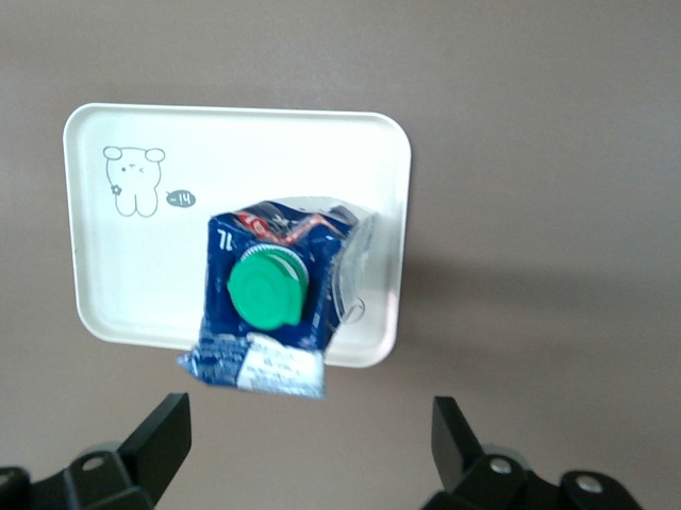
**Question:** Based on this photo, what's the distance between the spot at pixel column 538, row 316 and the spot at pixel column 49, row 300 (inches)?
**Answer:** I'd say 18.3 inches.

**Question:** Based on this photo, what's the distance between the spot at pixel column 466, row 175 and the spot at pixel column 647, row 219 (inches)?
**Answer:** I'd say 5.9 inches.

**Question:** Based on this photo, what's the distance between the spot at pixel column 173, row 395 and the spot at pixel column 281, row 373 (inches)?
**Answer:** I'd say 1.6 inches.

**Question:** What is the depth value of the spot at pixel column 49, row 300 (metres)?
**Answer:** Roughly 0.406 metres from the viewpoint.

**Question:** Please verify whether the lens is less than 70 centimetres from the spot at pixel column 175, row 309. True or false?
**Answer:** True

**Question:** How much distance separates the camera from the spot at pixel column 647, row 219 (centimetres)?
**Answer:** I'd estimate 33.1 centimetres.

